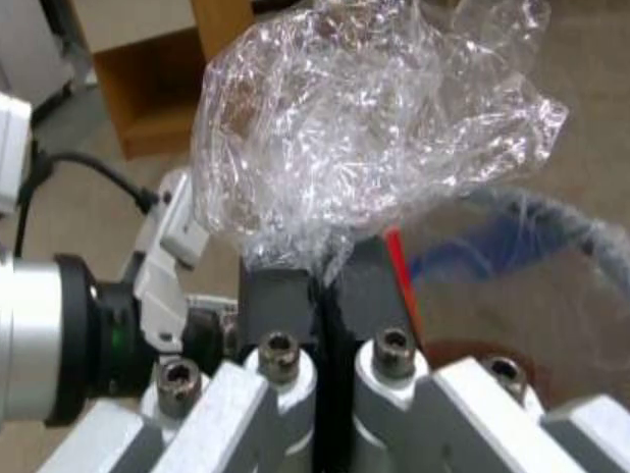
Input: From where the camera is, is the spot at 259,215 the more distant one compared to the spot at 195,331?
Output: No.
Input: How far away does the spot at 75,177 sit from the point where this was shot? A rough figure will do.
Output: The z-distance from the camera to the spot at 75,177 is 61 inches.
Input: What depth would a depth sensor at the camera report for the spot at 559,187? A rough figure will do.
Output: Along the camera's viewing axis, the spot at 559,187 is 38 inches out.
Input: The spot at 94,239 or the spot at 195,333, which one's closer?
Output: In this photo, of the spot at 195,333 and the spot at 94,239, the one closer to the camera is the spot at 195,333.
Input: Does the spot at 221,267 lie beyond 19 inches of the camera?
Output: Yes.
